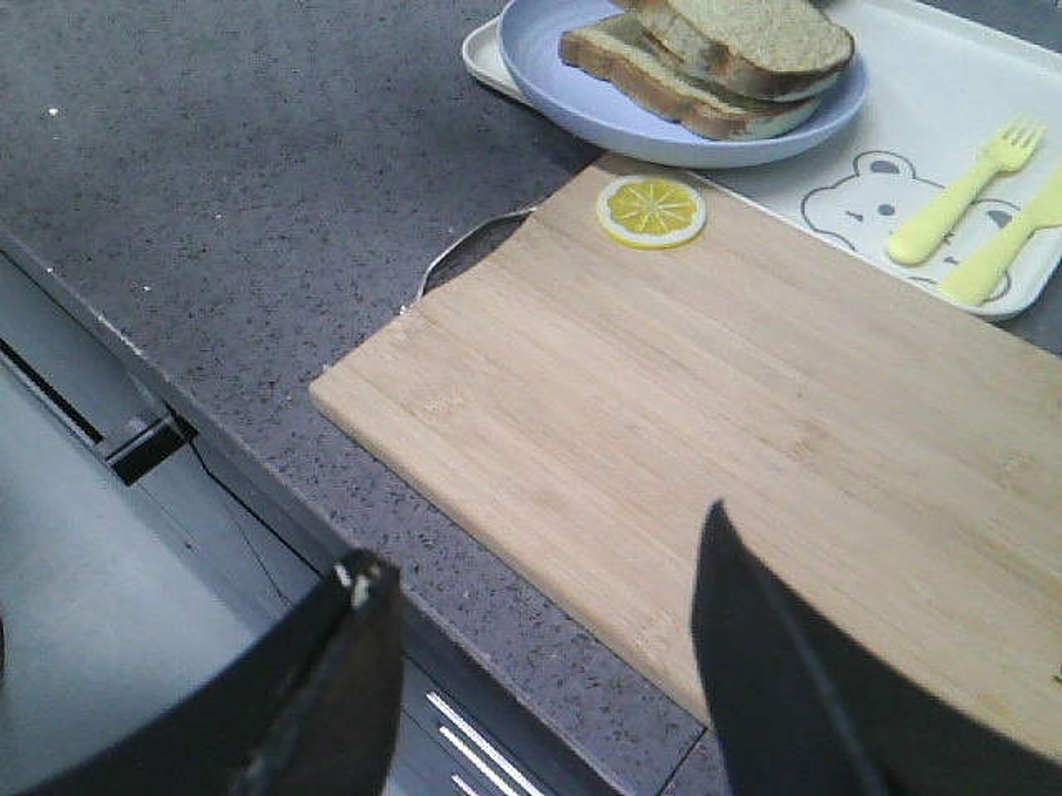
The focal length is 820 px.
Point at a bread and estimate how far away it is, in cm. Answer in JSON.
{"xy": [606, 48], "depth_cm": 49.8}
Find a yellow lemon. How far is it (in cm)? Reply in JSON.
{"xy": [647, 211], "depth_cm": 43.6}
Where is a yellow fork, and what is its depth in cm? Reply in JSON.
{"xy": [1008, 150], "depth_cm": 48.7}
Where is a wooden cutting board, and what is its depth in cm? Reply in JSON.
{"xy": [591, 388], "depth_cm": 36.8}
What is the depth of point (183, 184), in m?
0.475
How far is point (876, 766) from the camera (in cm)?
6.3
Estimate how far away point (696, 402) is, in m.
0.364
